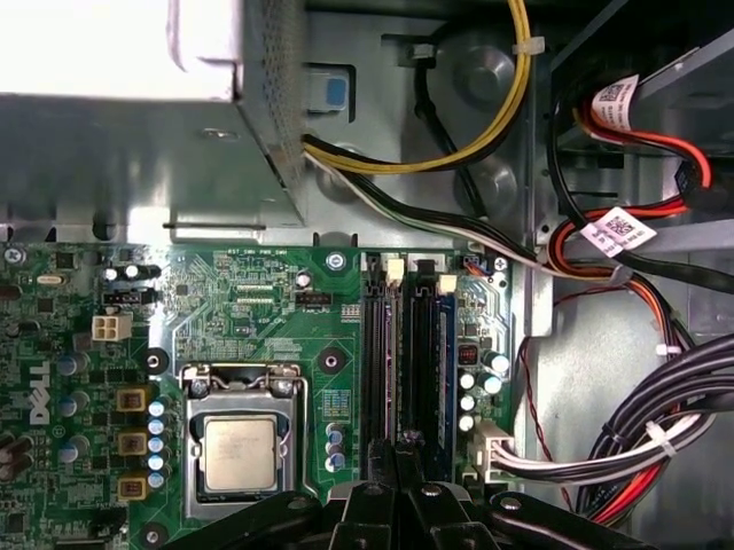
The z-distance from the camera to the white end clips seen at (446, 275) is 18 cm.
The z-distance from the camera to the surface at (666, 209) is 14 cm.
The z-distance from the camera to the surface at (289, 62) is 12 cm.
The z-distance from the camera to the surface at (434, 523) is 9 cm.
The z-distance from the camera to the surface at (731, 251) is 11 cm.
